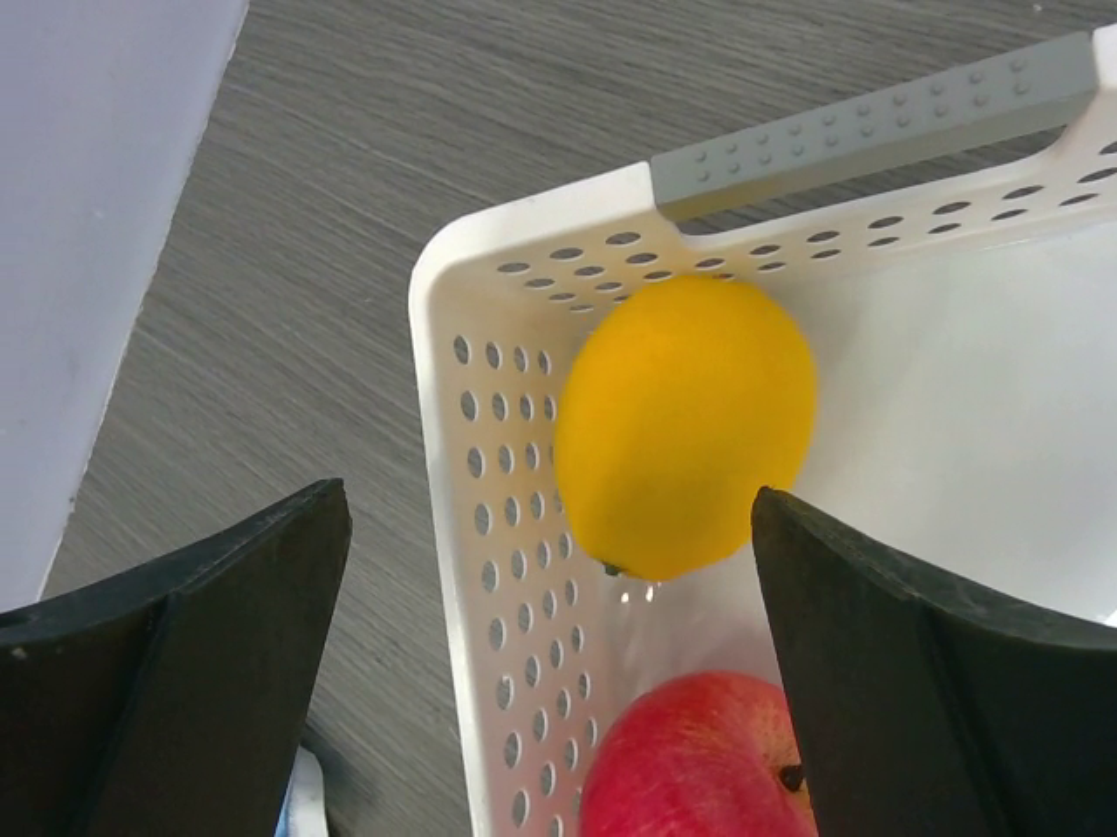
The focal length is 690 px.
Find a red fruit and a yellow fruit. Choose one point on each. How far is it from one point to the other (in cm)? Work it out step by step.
Red fruit: at (700, 759), depth ≈ 16.2 cm
Yellow fruit: at (692, 391), depth ≈ 17.2 cm
Difference in the image plane ≈ 8.8 cm
Depth difference = 17.2 - 16.2 = 1.0 cm
Straight-line distance = √(difference in the image plane² + depth difference²) = √(8.8² + 1.0²) = 8.9 cm
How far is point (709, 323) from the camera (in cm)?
17.6
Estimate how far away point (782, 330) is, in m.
0.180
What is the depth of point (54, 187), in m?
0.325
